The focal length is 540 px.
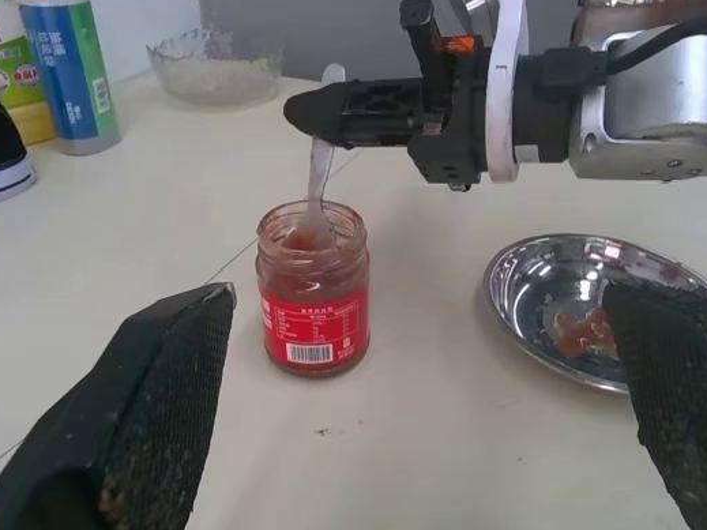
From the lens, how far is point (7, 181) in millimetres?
444

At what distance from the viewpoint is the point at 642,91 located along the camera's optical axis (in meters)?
0.191

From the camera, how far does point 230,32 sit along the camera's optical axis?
2.238 ft

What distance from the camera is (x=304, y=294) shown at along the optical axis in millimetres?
249

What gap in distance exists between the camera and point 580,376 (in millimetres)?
254

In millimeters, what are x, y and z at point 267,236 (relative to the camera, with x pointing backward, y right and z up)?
(-252, -40, 13)

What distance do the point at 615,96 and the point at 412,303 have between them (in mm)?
171

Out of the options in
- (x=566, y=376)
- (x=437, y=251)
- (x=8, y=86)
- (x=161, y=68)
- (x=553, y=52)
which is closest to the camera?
(x=553, y=52)

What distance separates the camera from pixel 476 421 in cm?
25.9

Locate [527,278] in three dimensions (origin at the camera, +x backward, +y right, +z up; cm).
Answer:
(-32.9, 10.8, -0.8)

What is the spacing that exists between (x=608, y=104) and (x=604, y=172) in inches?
1.21

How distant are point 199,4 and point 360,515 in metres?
0.825

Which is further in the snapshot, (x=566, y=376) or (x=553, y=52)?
(x=566, y=376)

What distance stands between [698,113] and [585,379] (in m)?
0.130

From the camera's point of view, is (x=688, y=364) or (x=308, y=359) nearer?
(x=688, y=364)

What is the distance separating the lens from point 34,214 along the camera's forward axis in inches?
16.87

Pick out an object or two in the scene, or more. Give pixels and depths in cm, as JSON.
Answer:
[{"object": "jam", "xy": [312, 289], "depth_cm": 24.8}, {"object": "spoon", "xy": [318, 200], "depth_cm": 26.8}]

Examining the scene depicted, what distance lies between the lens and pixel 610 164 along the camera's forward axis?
0.690 feet
